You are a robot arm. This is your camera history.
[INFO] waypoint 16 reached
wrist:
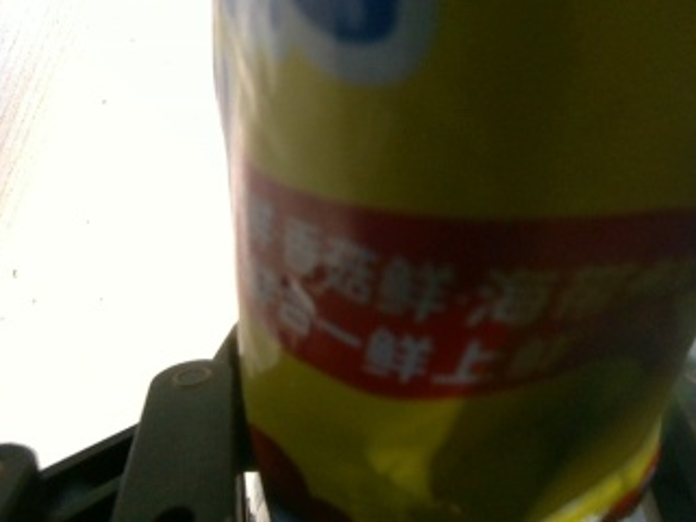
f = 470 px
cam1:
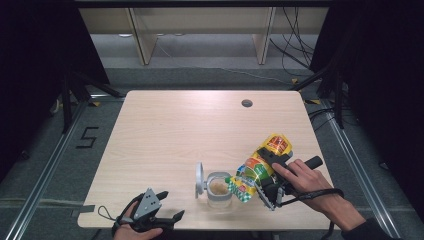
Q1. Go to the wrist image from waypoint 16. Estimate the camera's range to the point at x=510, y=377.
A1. 5.3 cm.

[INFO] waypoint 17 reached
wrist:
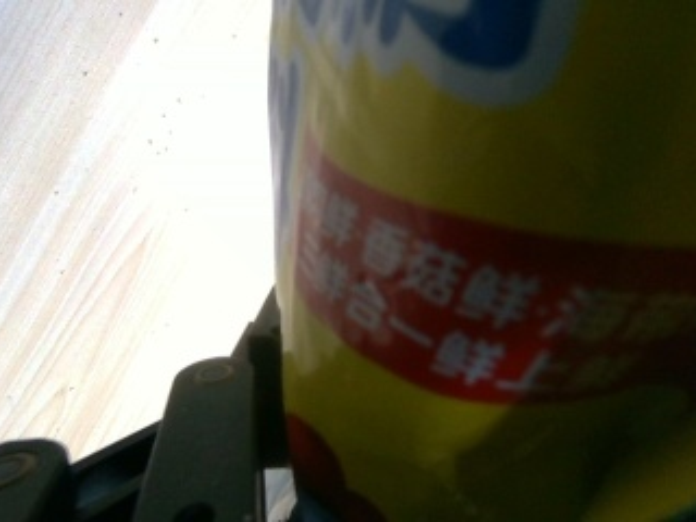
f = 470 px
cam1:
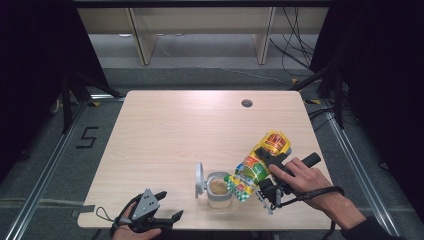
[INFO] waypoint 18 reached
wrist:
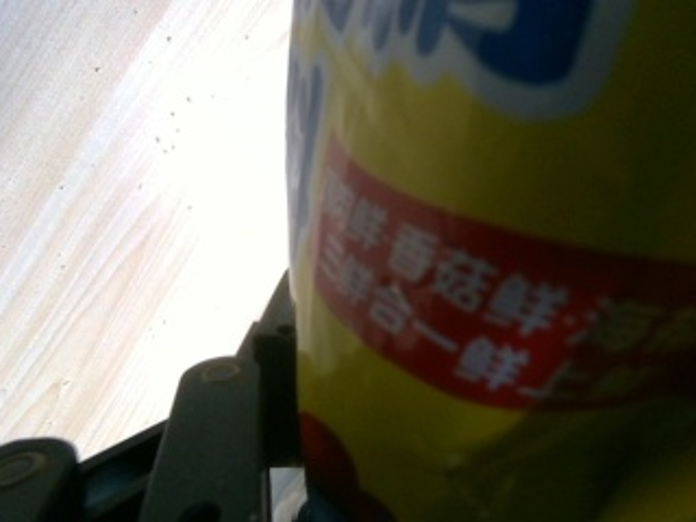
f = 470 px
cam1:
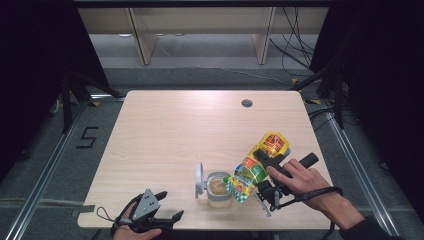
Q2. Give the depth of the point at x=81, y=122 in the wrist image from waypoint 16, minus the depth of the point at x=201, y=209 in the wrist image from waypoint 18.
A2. -10.5 cm.

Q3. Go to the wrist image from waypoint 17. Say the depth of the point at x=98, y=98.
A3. 21.0 cm.

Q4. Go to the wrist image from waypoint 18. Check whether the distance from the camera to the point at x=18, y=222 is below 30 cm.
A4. Yes.

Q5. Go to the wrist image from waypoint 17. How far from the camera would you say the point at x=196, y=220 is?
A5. 30.5 cm.

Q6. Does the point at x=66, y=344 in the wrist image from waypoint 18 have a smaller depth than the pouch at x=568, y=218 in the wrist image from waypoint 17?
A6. No.

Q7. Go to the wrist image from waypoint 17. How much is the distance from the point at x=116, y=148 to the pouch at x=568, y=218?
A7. 23.2 cm.

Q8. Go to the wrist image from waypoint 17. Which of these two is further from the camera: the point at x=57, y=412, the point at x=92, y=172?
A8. The point at x=57, y=412.

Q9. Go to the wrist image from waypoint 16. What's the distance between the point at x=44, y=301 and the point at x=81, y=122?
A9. 8.2 cm.

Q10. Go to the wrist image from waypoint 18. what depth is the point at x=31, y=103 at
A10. 18.8 cm.

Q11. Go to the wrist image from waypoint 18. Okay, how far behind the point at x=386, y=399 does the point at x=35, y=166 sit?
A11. 14.1 cm.

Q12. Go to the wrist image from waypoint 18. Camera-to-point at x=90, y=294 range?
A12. 26.8 cm.

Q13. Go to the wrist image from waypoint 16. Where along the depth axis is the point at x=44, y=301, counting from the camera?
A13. 22.0 cm.

